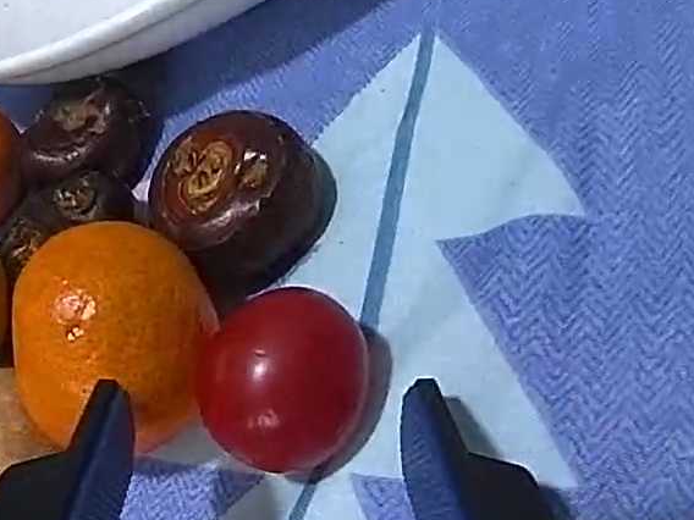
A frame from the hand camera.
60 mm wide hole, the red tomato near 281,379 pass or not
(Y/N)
Y.

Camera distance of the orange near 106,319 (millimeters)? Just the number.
133

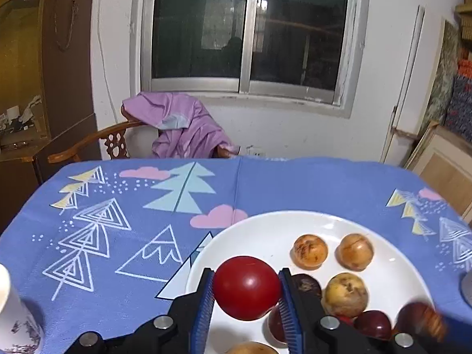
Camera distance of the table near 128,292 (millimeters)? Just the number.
236

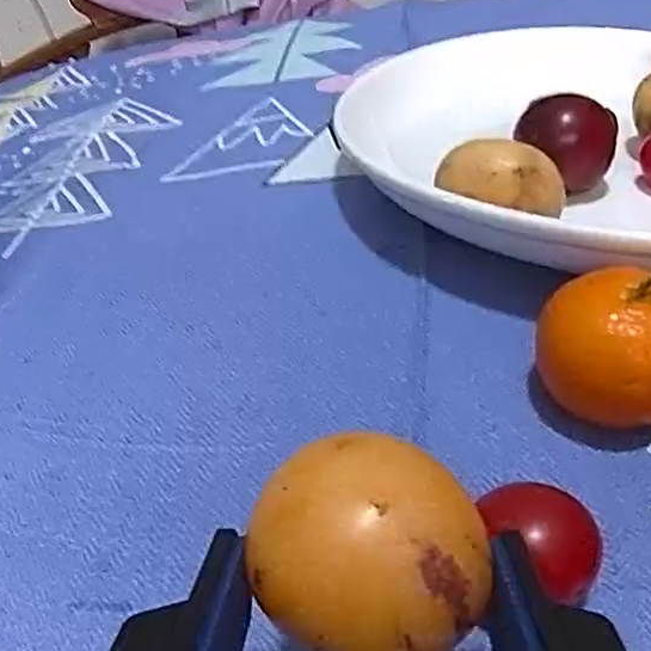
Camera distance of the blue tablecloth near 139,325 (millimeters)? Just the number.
259

